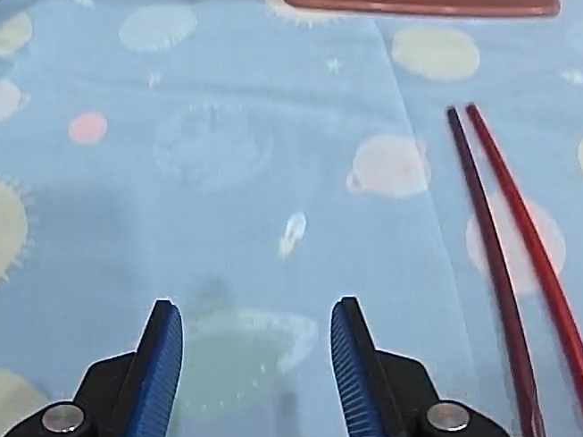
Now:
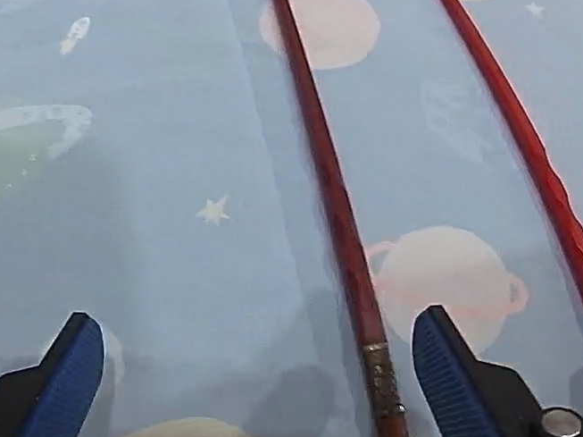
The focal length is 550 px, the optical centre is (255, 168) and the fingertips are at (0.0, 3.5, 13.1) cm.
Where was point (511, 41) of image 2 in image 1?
out of view
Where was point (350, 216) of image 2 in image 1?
out of view
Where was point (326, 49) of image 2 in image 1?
[523, 271]
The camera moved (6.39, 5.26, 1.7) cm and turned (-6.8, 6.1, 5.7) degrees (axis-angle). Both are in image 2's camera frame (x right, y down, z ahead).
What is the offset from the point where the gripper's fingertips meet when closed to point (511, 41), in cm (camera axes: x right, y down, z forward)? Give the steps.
Match in image 1: out of view, so can't triangulate
Depth: about 20.6 cm
Right of the camera: about 10.6 cm
Down from the camera: about -5.3 cm
Offset = (right, down, depth) - fingertips = (10.6, -5.3, 20.6) - (0.0, 3.5, 13.1) = (10.6, -8.8, 7.5) cm
Would closing now pinch that exact spot? no
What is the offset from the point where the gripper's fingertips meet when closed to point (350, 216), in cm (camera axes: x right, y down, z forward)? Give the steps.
Match in image 1: out of view, so can't triangulate
Depth: about 16.3 cm
Right of the camera = (x - centre x) * depth / focal length = (350 - 255) * 16.3 / 550 = 2.8 cm
Down from the camera = (y - centre y) * depth / focal length = (216 - 168) * 16.3 / 550 = 1.4 cm
Offset = (right, down, depth) - fingertips = (2.8, 1.4, 16.3) - (0.0, 3.5, 13.1) = (2.8, -2.1, 3.2) cm
Would closing now pinch that exact spot? no
